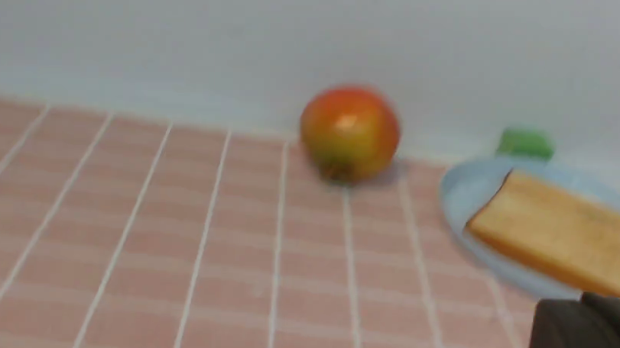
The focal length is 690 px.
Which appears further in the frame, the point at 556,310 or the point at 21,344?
the point at 21,344

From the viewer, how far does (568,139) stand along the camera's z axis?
1.998ft

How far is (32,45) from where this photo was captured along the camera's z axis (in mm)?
540

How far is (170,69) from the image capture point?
0.558 metres

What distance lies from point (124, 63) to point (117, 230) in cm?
18.2

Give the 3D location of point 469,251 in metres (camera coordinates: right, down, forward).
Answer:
(0.113, 0.055, 0.488)

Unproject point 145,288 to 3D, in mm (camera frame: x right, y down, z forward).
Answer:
(-90, 63, 380)

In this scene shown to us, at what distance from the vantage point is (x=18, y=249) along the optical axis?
1.260ft

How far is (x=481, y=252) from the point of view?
0.477 m

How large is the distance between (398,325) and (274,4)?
26.8cm

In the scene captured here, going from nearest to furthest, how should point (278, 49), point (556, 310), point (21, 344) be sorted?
1. point (556, 310)
2. point (21, 344)
3. point (278, 49)

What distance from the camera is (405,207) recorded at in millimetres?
534

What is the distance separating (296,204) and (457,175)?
148mm

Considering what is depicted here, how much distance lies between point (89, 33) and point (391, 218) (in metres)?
0.273

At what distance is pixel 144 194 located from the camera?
1.518ft

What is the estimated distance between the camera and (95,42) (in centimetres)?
54.2

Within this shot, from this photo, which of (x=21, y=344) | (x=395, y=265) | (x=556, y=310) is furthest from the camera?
(x=395, y=265)

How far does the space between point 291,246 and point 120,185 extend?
12.4cm

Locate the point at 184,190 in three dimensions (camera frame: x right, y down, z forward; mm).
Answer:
(-87, 11, 478)

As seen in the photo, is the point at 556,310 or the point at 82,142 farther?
the point at 82,142

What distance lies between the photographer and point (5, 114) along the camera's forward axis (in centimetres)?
51.2

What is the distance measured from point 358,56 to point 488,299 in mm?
223
